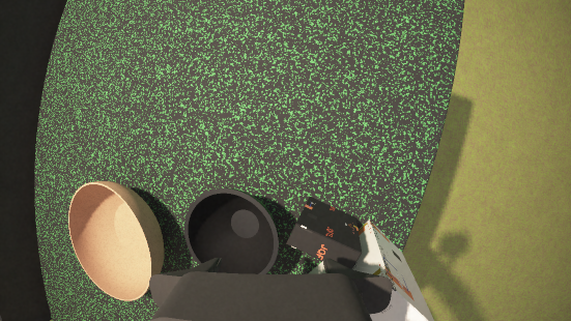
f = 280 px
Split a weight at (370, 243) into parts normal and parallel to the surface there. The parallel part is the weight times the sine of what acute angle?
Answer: Around 90°
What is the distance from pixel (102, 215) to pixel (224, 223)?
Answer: Around 0.20 meters
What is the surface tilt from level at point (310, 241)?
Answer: Around 0°
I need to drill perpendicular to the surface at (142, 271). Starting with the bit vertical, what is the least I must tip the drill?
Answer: Around 44°
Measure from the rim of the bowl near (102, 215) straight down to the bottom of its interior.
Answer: Around 0.06 meters
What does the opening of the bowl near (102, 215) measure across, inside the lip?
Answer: Around 0.15 meters
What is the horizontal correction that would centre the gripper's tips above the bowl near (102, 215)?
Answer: Around 0.23 meters
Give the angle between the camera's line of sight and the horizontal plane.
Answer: Around 78°
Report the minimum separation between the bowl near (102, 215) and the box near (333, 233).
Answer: Around 0.16 meters
